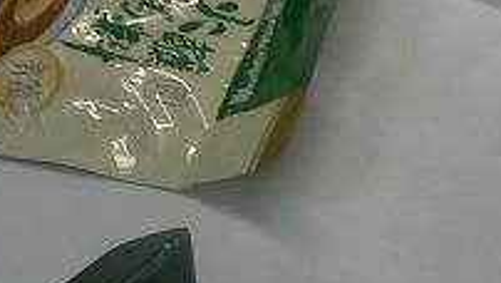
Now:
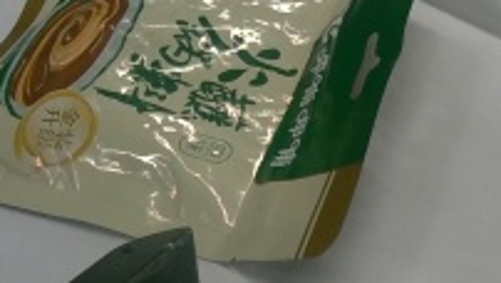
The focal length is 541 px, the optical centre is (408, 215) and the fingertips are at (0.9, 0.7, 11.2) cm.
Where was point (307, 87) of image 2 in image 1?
[263, 33]
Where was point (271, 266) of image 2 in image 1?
[227, 188]
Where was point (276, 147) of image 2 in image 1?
[235, 87]
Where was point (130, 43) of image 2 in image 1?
out of view
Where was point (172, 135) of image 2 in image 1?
[137, 81]
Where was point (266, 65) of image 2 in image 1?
[224, 17]
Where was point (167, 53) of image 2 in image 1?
[129, 7]
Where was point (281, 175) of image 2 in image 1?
[239, 110]
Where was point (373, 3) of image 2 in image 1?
out of view
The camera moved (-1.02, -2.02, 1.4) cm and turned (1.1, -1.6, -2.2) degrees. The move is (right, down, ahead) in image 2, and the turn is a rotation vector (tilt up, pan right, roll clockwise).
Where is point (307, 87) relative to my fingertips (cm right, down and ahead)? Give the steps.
Match in image 1: (263, 33)
Lens distortion: small
Corrected for the turn = (263, 33) rotated by (-1.1, 1.6, 2.2) degrees = (287, 41)
Shift in y = 41 - 87 = -46 px
Pixels from centre = 41 - 215 = -174 px
Depth = (focal length * move down - pixels from centre * move ahead) / shift = (541 * (-2.02) - (-174) * 1.4) / (-46) = (-1092.82 - (-243.6)) / (-46) = -849.22 / (-46) = 18.5 cm
Right of the camera = (x - centre x) * depth / focal length = (307 - 408) * 18.5 / 541 = -3.5 cm
Down from the camera = (y - centre y) * depth / focal length = (87 - 215) * 18.5 / 541 = -4.4 cm
Offset = (right, down, depth) - fingertips = (-3.5, -4.4, 18.5) - (0.9, 0.7, 11.2) = (-4.4, -5.1, 7.3) cm
Is that point where the fingertips would close? no
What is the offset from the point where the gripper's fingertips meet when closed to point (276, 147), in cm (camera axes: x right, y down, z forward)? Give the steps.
Match in image 1: (235, 87)
Lens distortion: small
Corrected for the turn = (235, 87) rotated by (-1.1, 1.6, 2.2) degrees = (257, 93)
Shift in y = 93 - 147 = -54 px
Pixels from centre = 93 - 215 = -122 px
Depth = (focal length * move down - pixels from centre * move ahead) / shift = (541 * (-2.02) - (-122) * 1.4) / (-54) = (-1092.82 - (-170.8)) / (-54) = -922.02 / (-54) = 17.1 cm
Right of the camera = (x - centre x) * depth / focal length = (276 - 408) * 17.1 / 541 = -4.2 cm
Down from the camera = (y - centre y) * depth / focal length = (147 - 215) * 17.1 / 541 = -2.1 cm
Offset = (right, down, depth) - fingertips = (-4.2, -2.1, 17.1) - (0.9, 0.7, 11.2) = (-5.1, -2.8, 5.9) cm
Is that point where the fingertips would close? no
